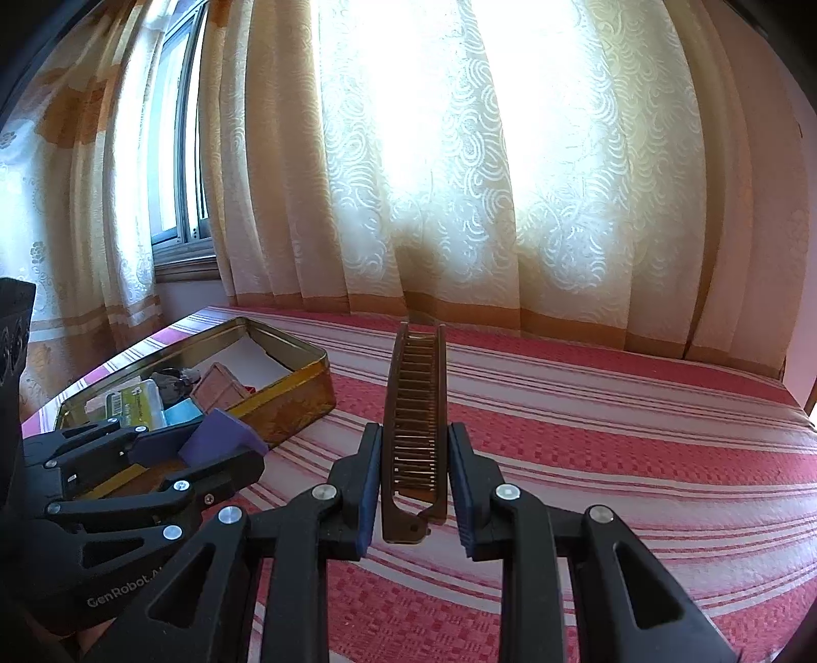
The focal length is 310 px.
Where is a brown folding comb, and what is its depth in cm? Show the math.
Location: (415, 415)
Edges: (383, 432), (446, 432)
Apparent size = 446 − 383 = 63 px
Real size ≈ 2.3 cm
Distance = focal length × real size / apparent size = 310 × 2.3 / 63 = 11.3 cm
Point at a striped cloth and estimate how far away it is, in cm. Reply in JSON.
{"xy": [628, 454], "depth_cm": 20.3}
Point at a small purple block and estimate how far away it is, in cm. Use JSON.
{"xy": [219, 433], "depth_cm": 13.4}
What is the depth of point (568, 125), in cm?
25.4
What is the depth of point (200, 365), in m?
0.329
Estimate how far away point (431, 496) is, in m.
0.103
